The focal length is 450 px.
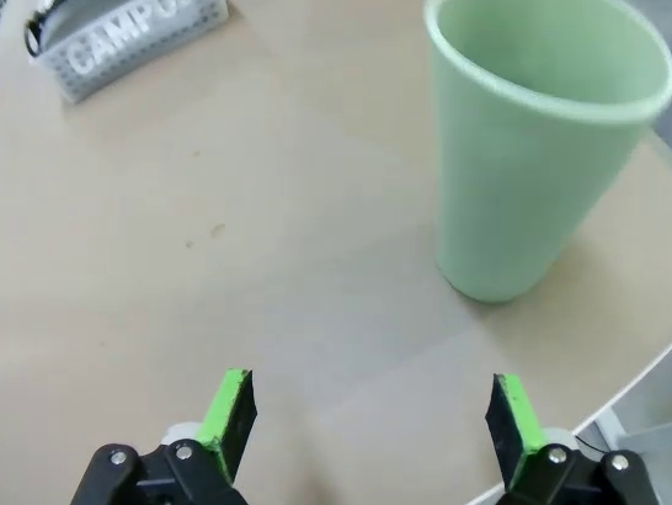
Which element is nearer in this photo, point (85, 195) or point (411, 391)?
point (411, 391)

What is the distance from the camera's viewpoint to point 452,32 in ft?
0.50

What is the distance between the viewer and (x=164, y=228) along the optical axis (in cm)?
30.3

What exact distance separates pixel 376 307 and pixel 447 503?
116 millimetres

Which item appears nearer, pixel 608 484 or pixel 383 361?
pixel 608 484

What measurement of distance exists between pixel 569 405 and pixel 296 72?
0.33 metres

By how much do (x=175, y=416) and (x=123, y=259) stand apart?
4.86 inches

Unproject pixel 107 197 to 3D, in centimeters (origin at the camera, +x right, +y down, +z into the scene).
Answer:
(-18.5, -4.4, 32.7)

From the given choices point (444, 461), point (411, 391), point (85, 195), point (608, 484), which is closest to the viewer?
point (608, 484)

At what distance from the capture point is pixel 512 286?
0.22 metres

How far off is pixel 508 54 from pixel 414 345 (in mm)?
157

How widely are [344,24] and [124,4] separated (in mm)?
227

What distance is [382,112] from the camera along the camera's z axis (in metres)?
0.33

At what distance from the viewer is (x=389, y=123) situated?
0.32m

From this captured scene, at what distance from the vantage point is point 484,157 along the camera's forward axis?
0.14 metres

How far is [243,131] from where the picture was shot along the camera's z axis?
0.34 metres

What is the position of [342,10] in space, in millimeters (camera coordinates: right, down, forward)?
(6, -243, 404)

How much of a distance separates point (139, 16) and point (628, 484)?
18.83 inches

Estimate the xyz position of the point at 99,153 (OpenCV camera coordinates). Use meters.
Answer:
(-0.214, -0.088, 0.356)

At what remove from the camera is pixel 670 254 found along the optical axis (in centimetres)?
23.8

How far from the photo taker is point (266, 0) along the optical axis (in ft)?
1.43

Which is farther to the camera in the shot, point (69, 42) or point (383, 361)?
point (69, 42)

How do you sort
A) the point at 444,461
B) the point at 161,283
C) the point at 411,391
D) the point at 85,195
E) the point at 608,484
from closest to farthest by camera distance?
the point at 608,484
the point at 444,461
the point at 411,391
the point at 161,283
the point at 85,195
